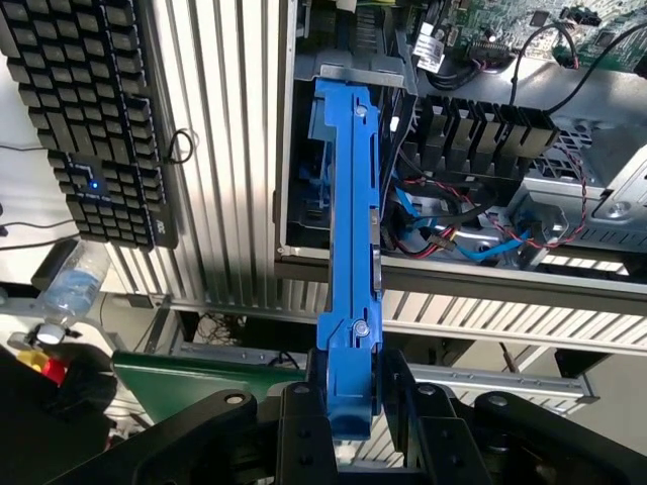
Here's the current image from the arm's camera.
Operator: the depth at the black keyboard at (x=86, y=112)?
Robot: about 38.6 cm
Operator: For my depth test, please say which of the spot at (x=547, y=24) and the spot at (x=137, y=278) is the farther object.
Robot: the spot at (x=137, y=278)
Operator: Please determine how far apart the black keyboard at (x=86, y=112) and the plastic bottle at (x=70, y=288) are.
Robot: about 37.6 cm
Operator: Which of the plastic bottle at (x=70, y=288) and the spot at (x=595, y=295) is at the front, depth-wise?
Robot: the spot at (x=595, y=295)
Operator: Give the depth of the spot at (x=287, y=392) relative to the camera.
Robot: about 10.7 cm
